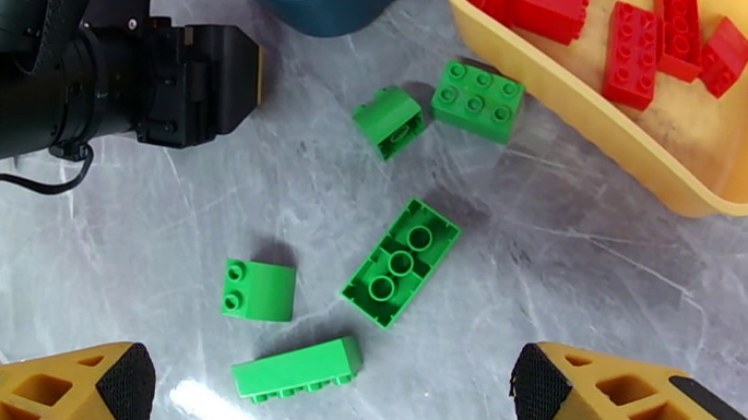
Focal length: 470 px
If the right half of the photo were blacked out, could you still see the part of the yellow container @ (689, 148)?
no
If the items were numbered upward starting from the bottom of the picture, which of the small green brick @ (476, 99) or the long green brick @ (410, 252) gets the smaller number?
the long green brick
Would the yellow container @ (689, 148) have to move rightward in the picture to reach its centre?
no
